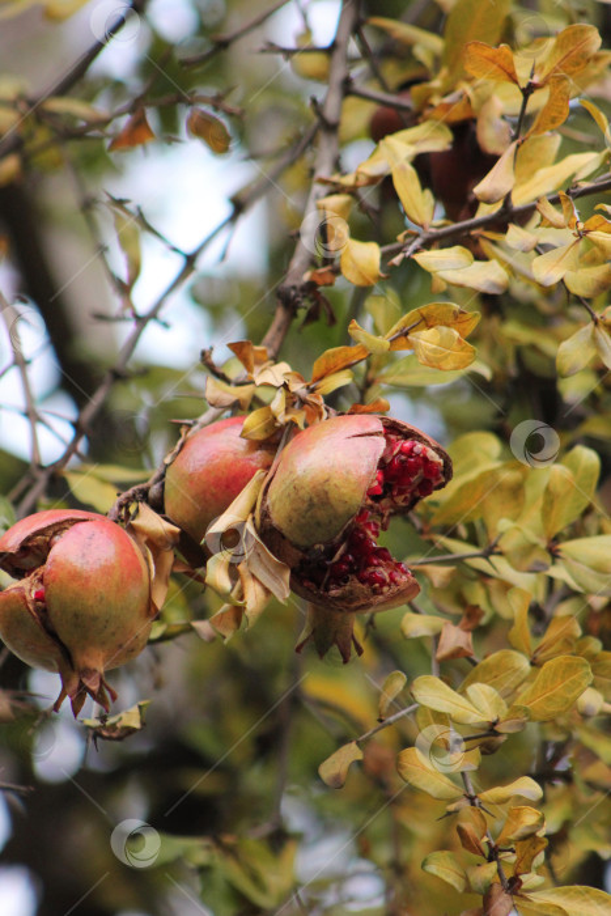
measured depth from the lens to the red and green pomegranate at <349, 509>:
54.6 cm
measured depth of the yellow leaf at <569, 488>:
66.7 cm
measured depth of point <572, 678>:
58.8 cm
